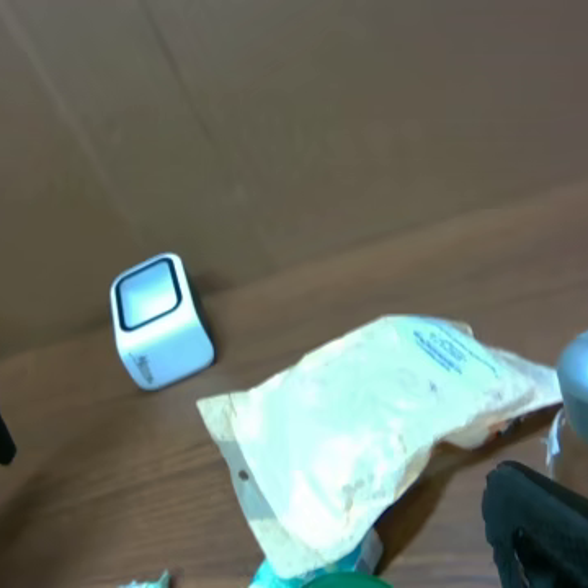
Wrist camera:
<question>Let's figure out how wide the white scanner is. Roughly is fine.</question>
<answer>91mm.</answer>
<question>Find the depth of the white scanner. Roughly is fine.</question>
<answer>527mm.</answer>
